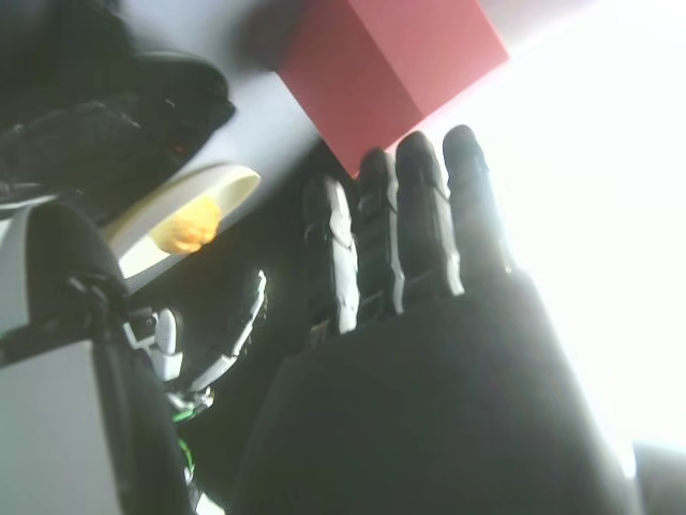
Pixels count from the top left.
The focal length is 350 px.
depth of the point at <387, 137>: 22.3cm
